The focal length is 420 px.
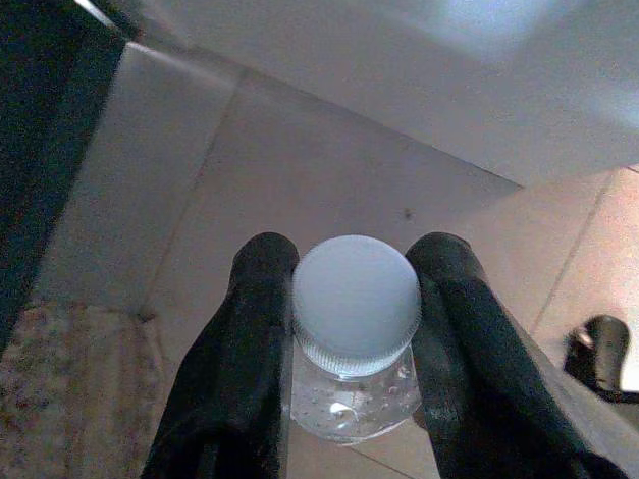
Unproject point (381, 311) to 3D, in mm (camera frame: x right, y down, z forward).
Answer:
(12, 14, 82)

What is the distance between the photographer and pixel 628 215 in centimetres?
63.4

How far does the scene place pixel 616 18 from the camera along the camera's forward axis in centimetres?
21.4

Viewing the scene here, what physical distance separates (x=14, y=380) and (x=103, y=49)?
22.04 inches

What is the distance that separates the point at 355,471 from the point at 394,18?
2.170ft

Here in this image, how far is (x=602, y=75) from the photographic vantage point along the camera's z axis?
270 mm

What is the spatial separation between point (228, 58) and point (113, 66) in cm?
18.7

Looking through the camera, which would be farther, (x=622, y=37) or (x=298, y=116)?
(x=298, y=116)

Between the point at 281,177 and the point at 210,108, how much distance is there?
6.31 inches

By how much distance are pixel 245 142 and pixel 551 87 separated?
0.467 metres

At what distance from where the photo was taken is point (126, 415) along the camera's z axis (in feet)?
2.220

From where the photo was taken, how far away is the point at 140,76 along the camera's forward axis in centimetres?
67.1

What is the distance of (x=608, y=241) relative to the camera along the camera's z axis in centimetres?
63.5

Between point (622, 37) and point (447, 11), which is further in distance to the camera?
point (447, 11)

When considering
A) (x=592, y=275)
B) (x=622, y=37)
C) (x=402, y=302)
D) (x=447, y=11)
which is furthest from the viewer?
(x=592, y=275)

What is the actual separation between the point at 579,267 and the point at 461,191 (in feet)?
0.715

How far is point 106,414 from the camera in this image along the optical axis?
680 millimetres

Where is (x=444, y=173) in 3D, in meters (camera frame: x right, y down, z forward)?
(0.195, -0.102, 0.644)

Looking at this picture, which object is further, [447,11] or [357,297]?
[447,11]

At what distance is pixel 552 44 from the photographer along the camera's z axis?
0.258 meters

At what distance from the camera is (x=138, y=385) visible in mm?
675

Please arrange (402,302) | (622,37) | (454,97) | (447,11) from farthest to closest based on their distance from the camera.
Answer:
(454,97), (447,11), (622,37), (402,302)

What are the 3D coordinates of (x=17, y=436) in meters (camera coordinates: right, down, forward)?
(-0.503, 0.329, 0.693)
